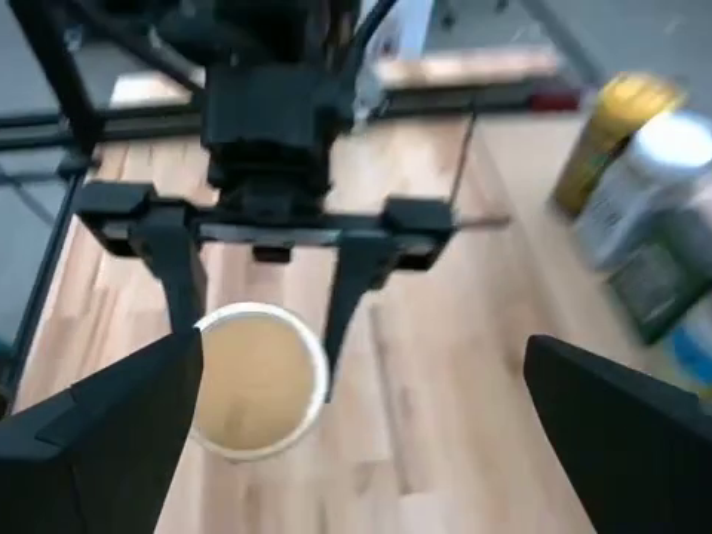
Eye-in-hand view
### Estimate depth: pixel 149,358. Report lengths in inches.
3.3

### Which object, pixel 229,203 or pixel 174,153, has more distance to the camera?
pixel 174,153

### Of the two, pixel 521,34 and pixel 43,159, which one is farther back?
pixel 521,34

### pixel 686,236 or pixel 460,42 nearer to camera
pixel 686,236

### Quick check: how far is pixel 149,358 from pixel 174,153? Report lengths in inches.
26.4

### I need the actual distance from pixel 43,159 to pixel 686,236, not the on-screen one. Report lengths in inches.
30.8

### Tell me the distance between pixel 229,203 and pixel 521,34. Report lengths in inches.
99.5

